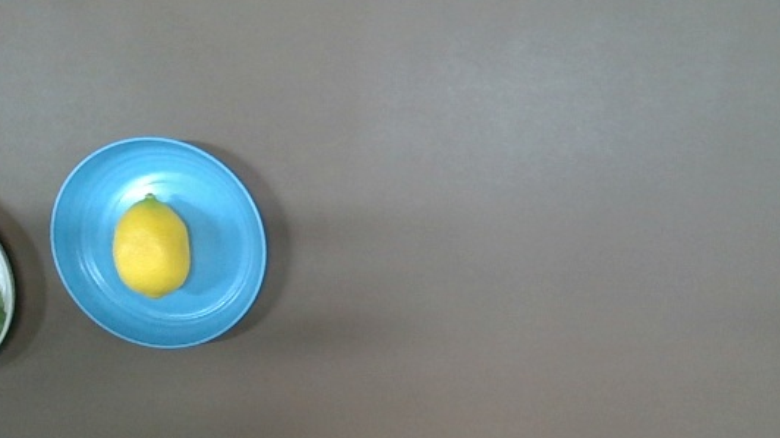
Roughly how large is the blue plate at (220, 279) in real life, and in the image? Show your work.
Actual size ≈ 20.1 cm
Edges: (52, 243), (267, 243)
Size in the image = 267 - 52 = 215 px
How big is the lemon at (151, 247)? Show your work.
Actual size ≈ 9.2 cm
Edges: (151, 195), (151, 298)
Size in the image = 298 - 195 = 103 px
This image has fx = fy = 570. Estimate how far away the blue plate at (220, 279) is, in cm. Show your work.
Distance = focal length * actual size / size in the image = 570 * 20.1 / 215 = 53.3 cm
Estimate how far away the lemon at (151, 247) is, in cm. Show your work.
Distance = focal length * actual size / size in the image = 570 * 9.2 / 103 = 50.9 cm
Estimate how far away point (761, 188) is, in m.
0.542
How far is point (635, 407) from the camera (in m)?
0.591
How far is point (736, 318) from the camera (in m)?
0.570
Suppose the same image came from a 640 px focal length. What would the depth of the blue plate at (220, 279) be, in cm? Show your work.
Distance = focal length * actual size / size in the image = 640 * 20.1 / 215 = 59.8 cm
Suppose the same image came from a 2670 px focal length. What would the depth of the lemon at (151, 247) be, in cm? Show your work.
Distance = focal length * actual size / size in the image = 2670 * 9.2 / 103 = 238.5 cm
